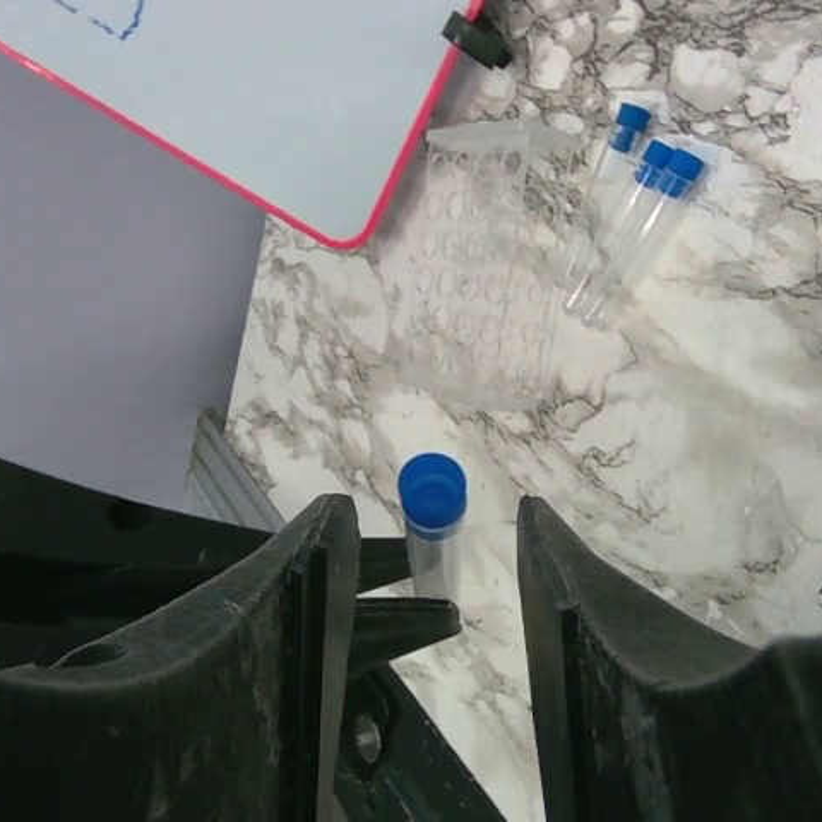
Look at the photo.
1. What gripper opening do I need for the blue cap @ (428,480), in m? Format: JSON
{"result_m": 0.012}
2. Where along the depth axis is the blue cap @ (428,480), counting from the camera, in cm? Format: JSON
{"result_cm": 13.9}
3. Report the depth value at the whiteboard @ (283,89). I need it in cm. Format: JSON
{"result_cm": 41.8}
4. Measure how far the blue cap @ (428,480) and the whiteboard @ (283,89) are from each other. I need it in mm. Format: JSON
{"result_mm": 353}
